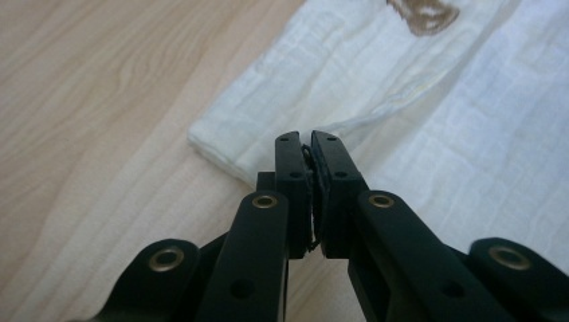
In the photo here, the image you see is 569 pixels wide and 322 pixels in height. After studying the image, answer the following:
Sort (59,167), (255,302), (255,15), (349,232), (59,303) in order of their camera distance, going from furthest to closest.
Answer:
(255,15) > (59,167) > (59,303) > (349,232) > (255,302)

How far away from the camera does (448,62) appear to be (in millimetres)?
149

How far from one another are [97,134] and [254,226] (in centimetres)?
12.0

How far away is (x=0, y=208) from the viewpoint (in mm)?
134

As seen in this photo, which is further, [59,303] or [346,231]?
[59,303]

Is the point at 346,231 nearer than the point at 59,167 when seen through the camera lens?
Yes

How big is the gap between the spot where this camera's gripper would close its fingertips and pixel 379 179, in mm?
33

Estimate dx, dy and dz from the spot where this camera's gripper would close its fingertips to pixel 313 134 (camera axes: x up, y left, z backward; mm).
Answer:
(12, -2, -5)

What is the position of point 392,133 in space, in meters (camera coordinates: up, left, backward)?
(0.013, -0.050, -0.134)

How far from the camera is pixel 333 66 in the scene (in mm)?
152

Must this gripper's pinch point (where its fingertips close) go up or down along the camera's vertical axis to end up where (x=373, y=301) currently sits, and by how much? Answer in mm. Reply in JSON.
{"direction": "down", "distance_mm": 30}

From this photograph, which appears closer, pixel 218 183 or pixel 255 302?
pixel 255 302

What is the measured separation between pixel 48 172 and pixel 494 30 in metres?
0.241

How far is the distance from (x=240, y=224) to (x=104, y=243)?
0.094 metres

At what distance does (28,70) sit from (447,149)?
22.3cm

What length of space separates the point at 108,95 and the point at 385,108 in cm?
14.1

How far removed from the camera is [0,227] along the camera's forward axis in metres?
0.131

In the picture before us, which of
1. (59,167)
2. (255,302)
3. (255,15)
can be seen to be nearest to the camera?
(255,302)

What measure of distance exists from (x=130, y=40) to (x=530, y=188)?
0.707 ft

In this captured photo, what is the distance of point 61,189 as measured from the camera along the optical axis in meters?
0.136

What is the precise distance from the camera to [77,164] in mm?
140

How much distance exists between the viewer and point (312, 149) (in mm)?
114

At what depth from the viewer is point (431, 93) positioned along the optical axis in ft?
0.475

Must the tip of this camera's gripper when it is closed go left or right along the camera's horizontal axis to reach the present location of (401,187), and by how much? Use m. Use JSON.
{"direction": "right", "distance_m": 0.039}

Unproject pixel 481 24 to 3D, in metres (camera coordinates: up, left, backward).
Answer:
(0.074, -0.107, -0.157)

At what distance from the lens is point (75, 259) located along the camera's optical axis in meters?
0.125

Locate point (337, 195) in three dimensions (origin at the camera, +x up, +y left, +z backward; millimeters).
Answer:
(-10, -15, -81)
